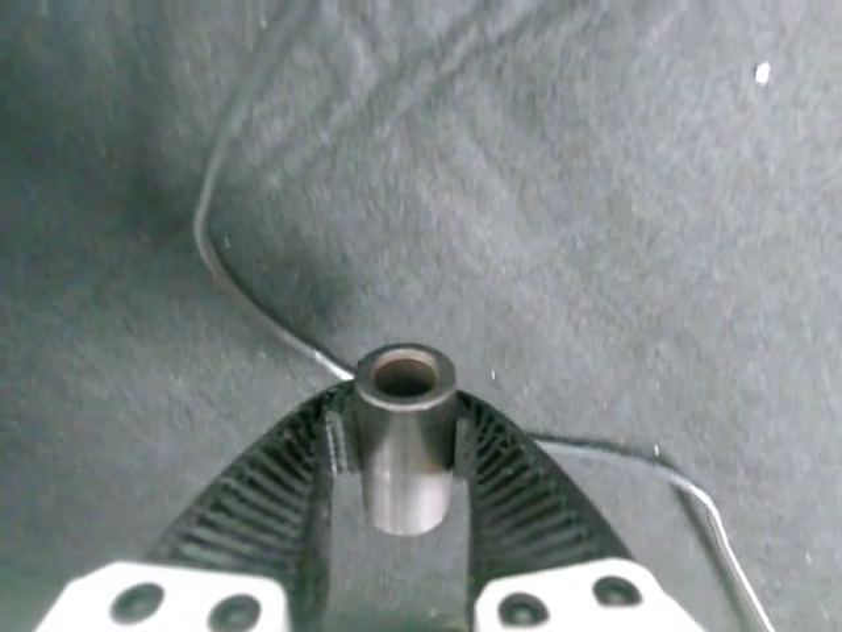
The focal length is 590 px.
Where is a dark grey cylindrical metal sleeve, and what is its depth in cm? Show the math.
Pixel: (404, 382)
Opposite edges: (358, 439), (454, 439)
Apparent size = 454 − 358 = 96 px
True size ≈ 1.9 cm
Distance from the camera = focal length × true size ÷ apparent size = 590 × 1.9 ÷ 96 = 11.7 cm
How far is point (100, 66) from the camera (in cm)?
12.1
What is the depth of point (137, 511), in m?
0.19
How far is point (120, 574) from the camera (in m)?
0.07
